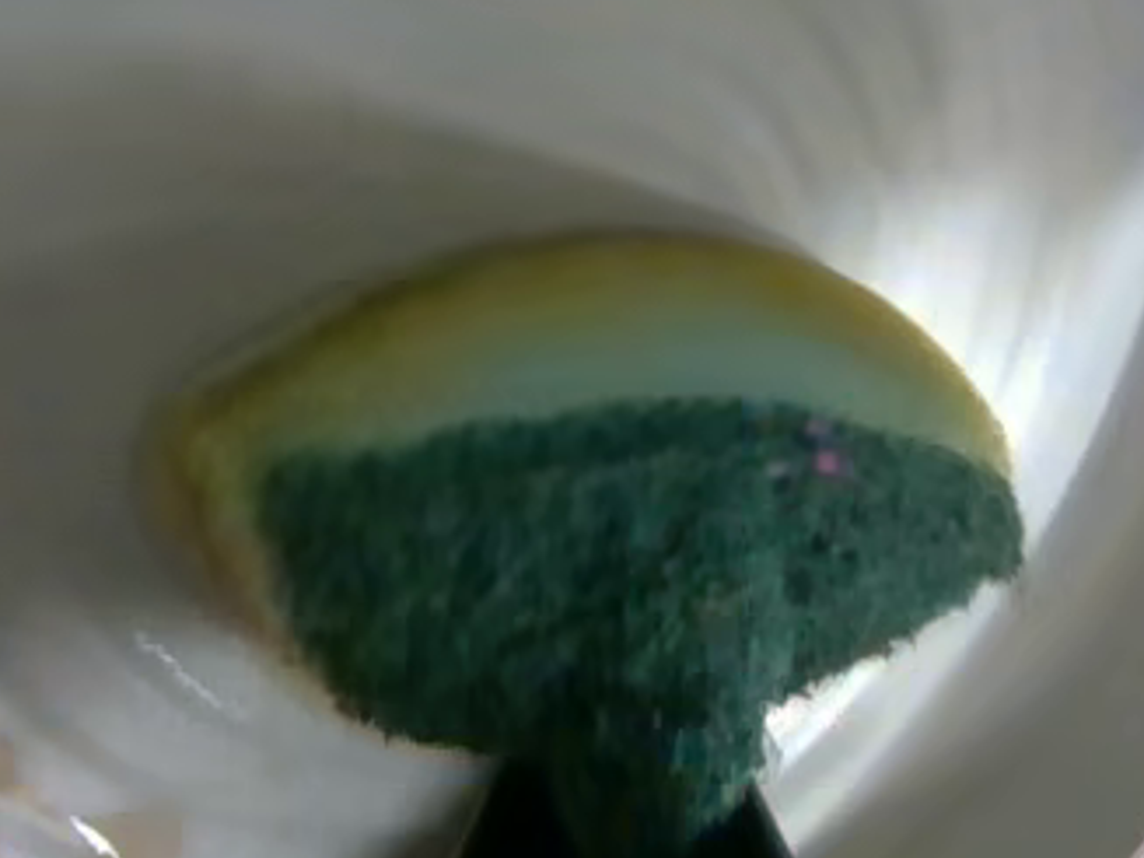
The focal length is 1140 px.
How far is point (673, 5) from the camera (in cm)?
8.6
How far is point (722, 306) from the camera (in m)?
0.088
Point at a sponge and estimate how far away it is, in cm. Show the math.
Location: (596, 488)
Edge pixels: (416, 276), (779, 698)
Span in the image = √((779 − 416)² + (698 − 276)²) = 557 px
Physical span ≈ 4.0 cm
Depth = focal length × physical span / span in the image = 1140 × 4.0 / 557 = 8.2 cm
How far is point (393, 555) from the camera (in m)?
0.075
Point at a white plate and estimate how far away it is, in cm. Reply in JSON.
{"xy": [64, 29], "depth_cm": 6.6}
